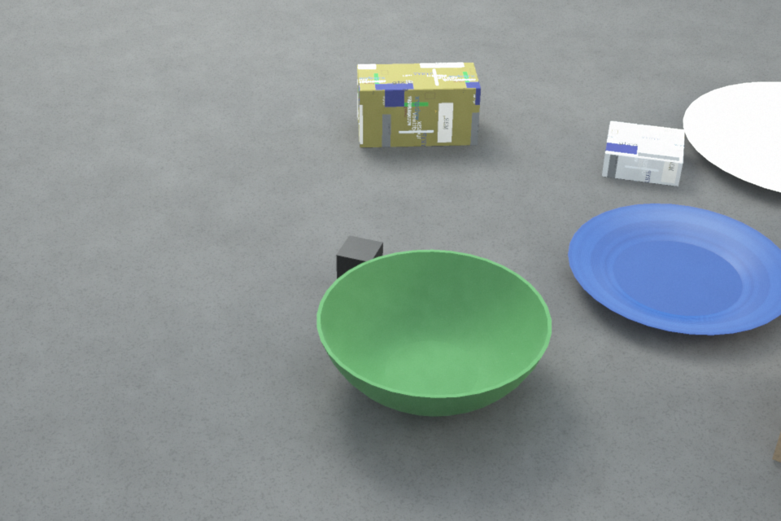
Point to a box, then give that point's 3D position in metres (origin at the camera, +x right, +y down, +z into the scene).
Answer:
(418, 104), at (0.030, -0.167, 1.146)

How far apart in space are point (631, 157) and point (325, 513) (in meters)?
0.541

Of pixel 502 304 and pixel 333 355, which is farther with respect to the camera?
pixel 502 304

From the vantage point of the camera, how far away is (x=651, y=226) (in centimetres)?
103.4

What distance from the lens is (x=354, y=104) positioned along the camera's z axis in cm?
125.6

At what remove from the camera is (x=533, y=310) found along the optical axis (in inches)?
34.04

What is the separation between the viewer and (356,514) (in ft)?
2.472

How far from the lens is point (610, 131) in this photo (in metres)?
1.148

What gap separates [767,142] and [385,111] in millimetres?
425

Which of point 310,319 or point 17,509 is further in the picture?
point 310,319

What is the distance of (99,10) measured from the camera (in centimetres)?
147.5

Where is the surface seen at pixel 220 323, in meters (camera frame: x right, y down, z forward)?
(-0.147, 0.054, 0.924)

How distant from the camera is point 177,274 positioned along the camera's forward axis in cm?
98.1

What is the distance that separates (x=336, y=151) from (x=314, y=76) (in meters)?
0.186

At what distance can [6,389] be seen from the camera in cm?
85.4

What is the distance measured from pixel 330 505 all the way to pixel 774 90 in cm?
80.1

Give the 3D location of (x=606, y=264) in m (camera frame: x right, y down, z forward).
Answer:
(0.200, 0.004, 0.988)

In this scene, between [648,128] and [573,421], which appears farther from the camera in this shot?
[648,128]
